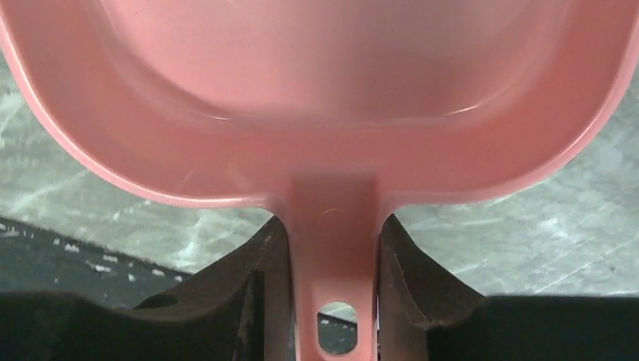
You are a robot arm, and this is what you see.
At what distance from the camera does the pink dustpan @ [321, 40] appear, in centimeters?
Around 12.4 centimeters
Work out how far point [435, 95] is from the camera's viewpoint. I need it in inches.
Around 5.1 inches
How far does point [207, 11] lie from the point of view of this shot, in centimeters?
Around 11.9 centimeters
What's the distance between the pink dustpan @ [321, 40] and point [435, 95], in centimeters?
Around 3.7 centimeters
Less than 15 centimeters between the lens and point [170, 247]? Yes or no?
No
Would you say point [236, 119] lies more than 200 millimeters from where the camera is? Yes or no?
No
